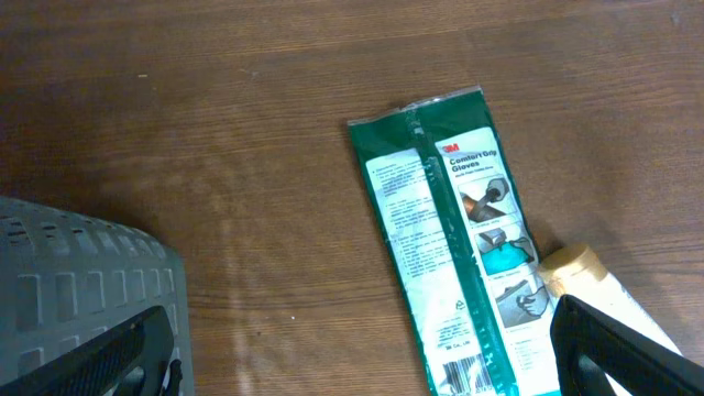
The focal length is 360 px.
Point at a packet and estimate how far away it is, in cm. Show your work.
Pixel: (441, 187)
Opposite edges: (398, 275), (529, 234)
Size in the image = √((529 - 398)² + (275 - 234)²) = 137 px
Physical size ≈ 12.7 cm
Distance = focal length × physical size / size in the image = 360 × 12.7 / 137 = 33.4 cm
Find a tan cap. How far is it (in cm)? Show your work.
Pixel: (573, 268)
Opposite edges: (544, 283), (597, 256)
Size in the image = √((597 - 544)² + (283 - 256)²) = 59 px
Physical size ≈ 4.9 cm
Distance = focal length × physical size / size in the image = 360 × 4.9 / 59 = 29.9 cm
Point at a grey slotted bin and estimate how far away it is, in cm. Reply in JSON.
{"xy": [89, 270], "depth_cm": 21.6}
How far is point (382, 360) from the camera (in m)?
0.34
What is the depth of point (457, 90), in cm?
36.7
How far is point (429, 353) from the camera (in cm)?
32.0
